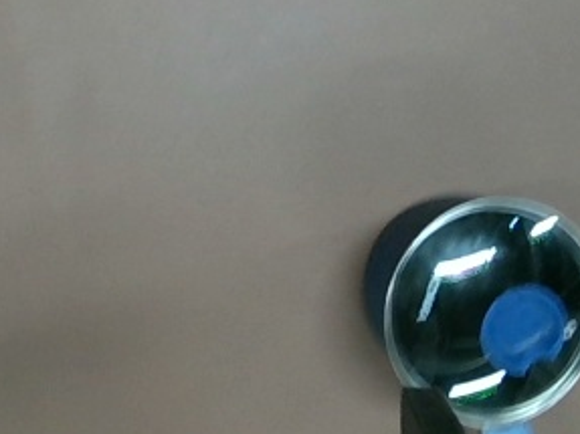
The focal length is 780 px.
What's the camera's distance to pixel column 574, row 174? 69.9 cm.
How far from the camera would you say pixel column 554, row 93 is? 68.4 cm.
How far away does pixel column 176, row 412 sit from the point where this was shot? 67.0 cm.
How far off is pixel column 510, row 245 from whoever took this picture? 61.4 cm.
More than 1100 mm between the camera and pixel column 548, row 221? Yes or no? No.
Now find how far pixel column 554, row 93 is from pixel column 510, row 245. 15.7 cm.
